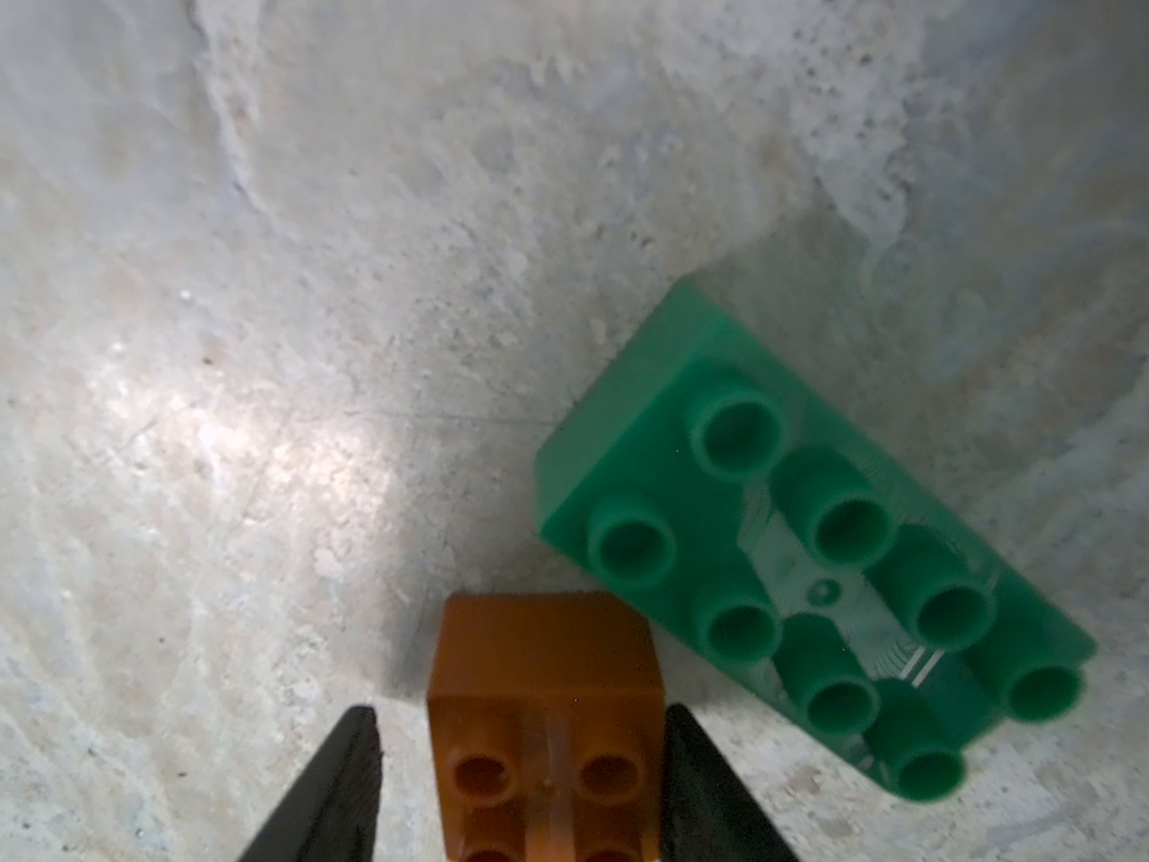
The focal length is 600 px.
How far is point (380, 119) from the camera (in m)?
0.075
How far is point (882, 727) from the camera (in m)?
0.073
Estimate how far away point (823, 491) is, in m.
0.062
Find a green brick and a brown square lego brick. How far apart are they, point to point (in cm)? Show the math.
Green brick: pixel (738, 512), depth: about 6.7 cm
Brown square lego brick: pixel (542, 687), depth: about 7.7 cm
Gap across the image: about 3.1 cm
Depth gap = 7.7 - 6.7 = 1.0 cm
Total distance = sqrt(gap across the image^2 + depth gap^2) = sqrt(3.1^2 + 1.0^2) = 3.3 cm
